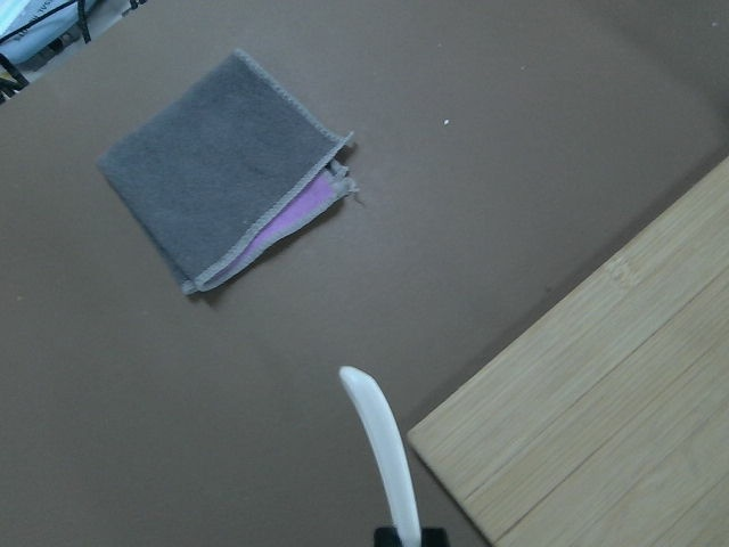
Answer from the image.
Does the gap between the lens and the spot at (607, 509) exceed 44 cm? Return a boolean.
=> False
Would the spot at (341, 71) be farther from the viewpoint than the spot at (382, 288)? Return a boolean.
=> True
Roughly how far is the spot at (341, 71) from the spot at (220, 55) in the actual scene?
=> roughly 8.9 cm
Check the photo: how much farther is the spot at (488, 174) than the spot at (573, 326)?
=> Around 4.8 cm, I think.
